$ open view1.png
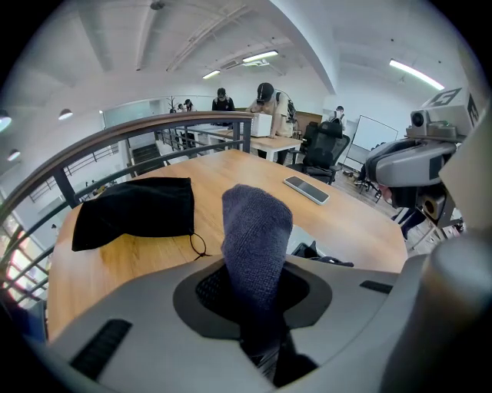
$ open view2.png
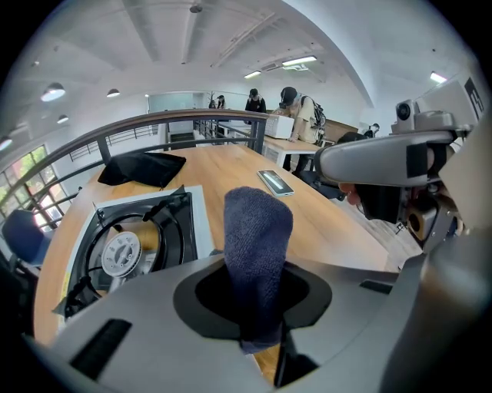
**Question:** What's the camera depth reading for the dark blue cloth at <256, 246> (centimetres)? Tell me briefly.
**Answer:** 7.1 centimetres, roughly.

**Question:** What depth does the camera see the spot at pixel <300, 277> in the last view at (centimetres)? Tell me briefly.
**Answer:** Roughly 6.0 centimetres from the viewpoint.

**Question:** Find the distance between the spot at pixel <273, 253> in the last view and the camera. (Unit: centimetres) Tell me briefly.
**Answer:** About 7.3 centimetres.

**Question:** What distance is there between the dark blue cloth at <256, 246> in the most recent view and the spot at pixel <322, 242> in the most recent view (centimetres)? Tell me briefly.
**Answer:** Estimated: 25.0 centimetres.

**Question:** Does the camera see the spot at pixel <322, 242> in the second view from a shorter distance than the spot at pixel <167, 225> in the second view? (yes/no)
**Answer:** no

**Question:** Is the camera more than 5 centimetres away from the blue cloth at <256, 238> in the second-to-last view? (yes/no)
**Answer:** yes

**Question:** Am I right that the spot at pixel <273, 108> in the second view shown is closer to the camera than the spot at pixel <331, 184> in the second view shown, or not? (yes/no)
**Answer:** no

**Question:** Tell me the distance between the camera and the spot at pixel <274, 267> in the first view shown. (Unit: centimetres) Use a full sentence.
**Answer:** The camera is 7.1 centimetres from the spot at pixel <274, 267> in the first view shown.

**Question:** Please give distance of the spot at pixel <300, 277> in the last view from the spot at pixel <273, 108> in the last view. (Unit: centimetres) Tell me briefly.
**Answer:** They're about 588.1 centimetres apart.

